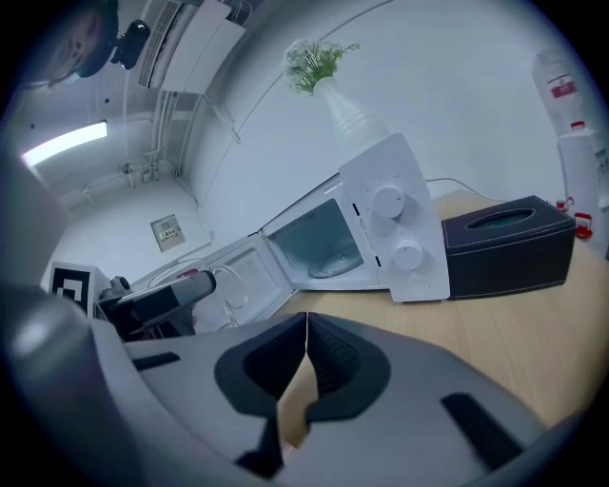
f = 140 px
lens-to-white microwave at 362,234 distance: 247mm
measured depth of the spot at pixel 397,165: 140mm
relative depth the spot at pixel 266,216 wrt the spot at pixel 328,121: 667mm
the spot at pixel 285,145 vs the spot at pixel 432,227 closest: The spot at pixel 432,227
